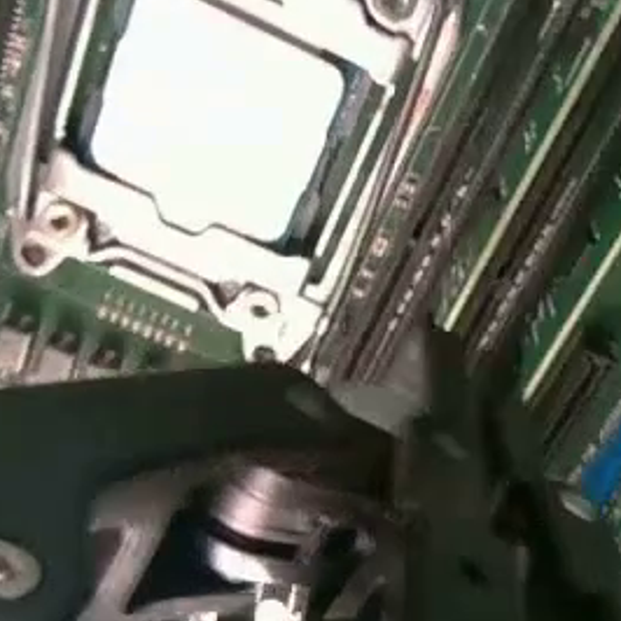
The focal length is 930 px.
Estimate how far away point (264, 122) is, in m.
0.186
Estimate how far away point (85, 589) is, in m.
0.075
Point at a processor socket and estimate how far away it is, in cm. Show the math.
Location: (262, 57)
Edges: (69, 59), (404, 153)
Apparent size = √((404 − 69)² + (153 − 59)²) = 348 px
Actual size ≈ 7.0 cm
Distance = focal length × actual size / apparent size = 930 × 7.0 / 348 = 18.7 cm
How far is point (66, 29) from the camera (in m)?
0.182
